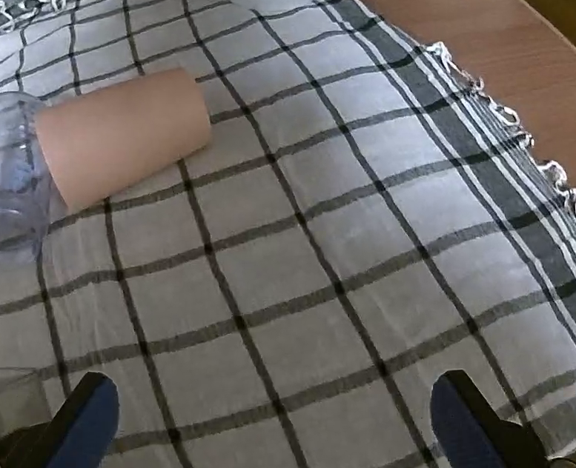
The picture puts pixel (27, 364) at a depth of 9.6 inches.
From the lens, pixel (167, 252) is about 10.9 inches away.
Of pixel (102, 310) and pixel (488, 124), nearest the camera position is pixel (102, 310).
distance from pixel (64, 321) to pixel (563, 138) is roughly 15.2 inches
